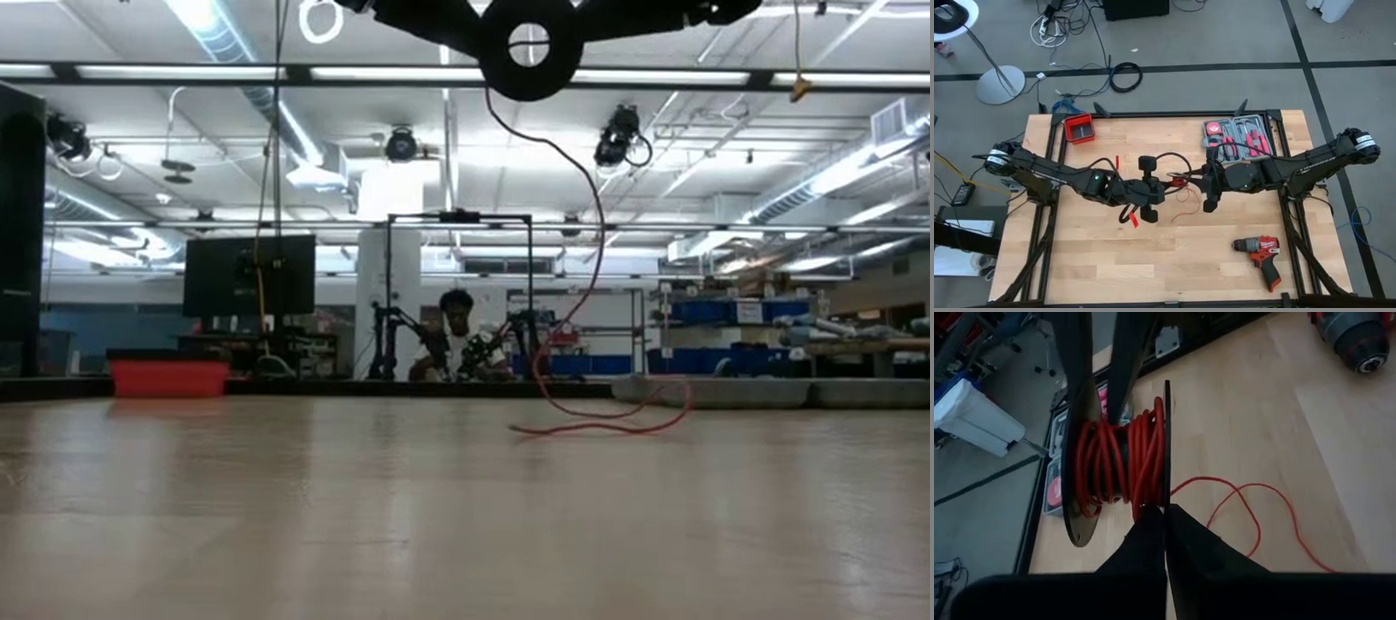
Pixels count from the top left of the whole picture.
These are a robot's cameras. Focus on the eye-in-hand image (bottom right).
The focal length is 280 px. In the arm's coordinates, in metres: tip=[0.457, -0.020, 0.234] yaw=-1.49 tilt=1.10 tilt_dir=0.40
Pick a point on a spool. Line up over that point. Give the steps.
Spool: pixel (1118, 466)
Spot straight below the gripper: (1281, 612)
Offset right in the image ≈ -0.013 m
Offset up in the image ≈ 0.018 m
Image right, in the arm's axes = (cos(yaw), sin(yaw)) = (cos(-1.49), sin(-1.49)) = (0.081, -0.997)
Image up, in the arm's axes = (-sin(yaw), cos(yaw)) = (0.997, 0.081)
Move = offset right · image right + offset up · image up = -0.013 · (0.081, -0.997) + 0.018 · (0.997, 0.081) = (0.017, 0.014) m
New position = tip + move = (0.457, -0.020) + (0.017, 0.014) = (0.474, -0.006) m
Length of the move = √(0.017² + 0.014²) = 0.022 m
Lined up already (within 0.02 m)? 0.022 ≥ 0.02, so no
